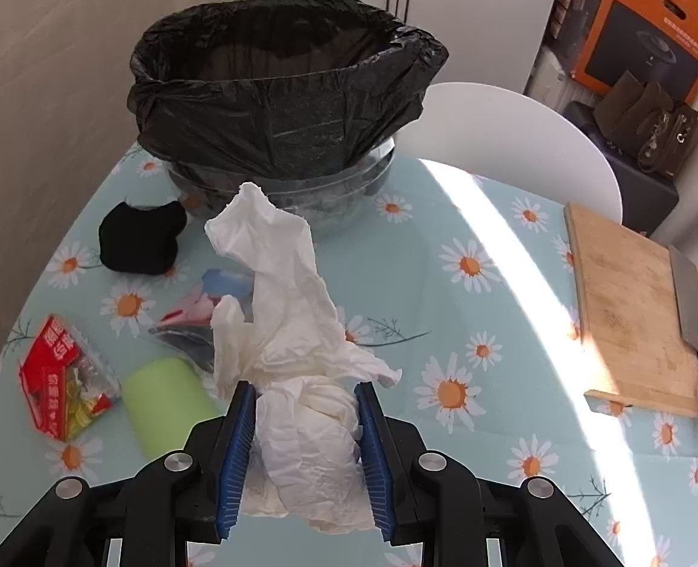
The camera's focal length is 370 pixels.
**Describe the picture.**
A gripper holds crumpled white tissue over a flowery tablecloth, with a bin lined in black plastic, some small bits of rubbish and a wooden board on the table.

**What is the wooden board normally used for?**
It is normally used as a surface for cutting food.

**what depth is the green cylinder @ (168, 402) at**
~23.6 cm

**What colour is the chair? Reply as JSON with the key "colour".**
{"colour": "white"}

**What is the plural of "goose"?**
Geese

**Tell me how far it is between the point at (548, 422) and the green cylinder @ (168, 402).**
~32.4 cm

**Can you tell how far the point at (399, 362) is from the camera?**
~30.8 cm

